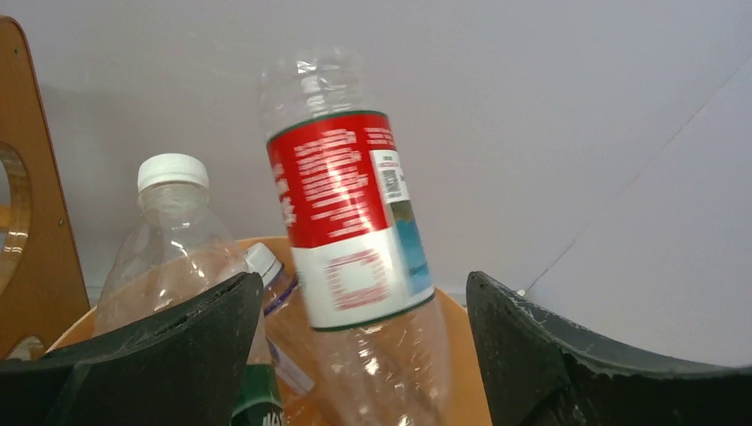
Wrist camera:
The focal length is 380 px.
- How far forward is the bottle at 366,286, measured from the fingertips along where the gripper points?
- 10 mm
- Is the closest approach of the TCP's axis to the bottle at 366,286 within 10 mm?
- No
